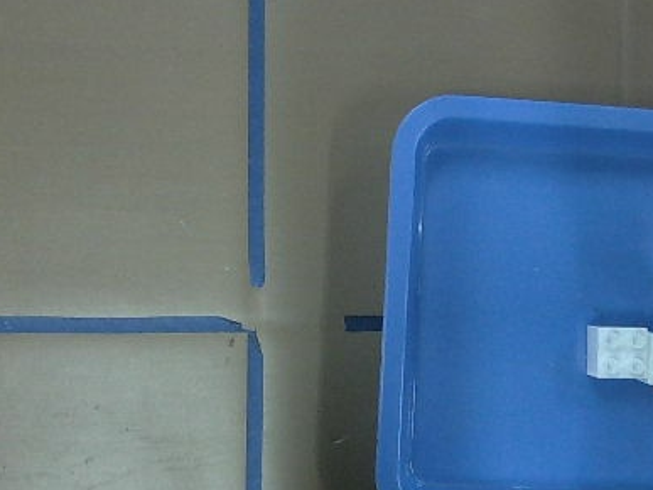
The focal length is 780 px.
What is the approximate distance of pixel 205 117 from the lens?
499mm

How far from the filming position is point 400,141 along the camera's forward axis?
46.8 cm

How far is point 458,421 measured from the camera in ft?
1.62

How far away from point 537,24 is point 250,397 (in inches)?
11.92

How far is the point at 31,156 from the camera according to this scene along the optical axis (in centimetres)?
49.5

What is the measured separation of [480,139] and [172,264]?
20.9cm

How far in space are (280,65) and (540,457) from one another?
0.30 metres

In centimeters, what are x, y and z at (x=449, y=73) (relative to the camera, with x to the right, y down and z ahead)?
(8.0, -11.0, 50.4)

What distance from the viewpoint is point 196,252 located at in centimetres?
49.5

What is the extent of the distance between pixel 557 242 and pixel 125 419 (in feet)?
0.97

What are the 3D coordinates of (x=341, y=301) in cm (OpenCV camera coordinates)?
(1.0, 3.6, 49.6)

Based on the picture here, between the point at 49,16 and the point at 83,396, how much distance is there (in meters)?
0.23

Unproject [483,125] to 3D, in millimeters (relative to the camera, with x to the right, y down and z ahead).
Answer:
(97, -73, 479)

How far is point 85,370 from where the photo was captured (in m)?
0.49

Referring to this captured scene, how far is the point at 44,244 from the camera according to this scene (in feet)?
1.62

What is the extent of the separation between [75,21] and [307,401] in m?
0.28

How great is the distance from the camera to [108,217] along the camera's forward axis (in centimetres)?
49.4

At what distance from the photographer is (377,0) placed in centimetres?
50.5
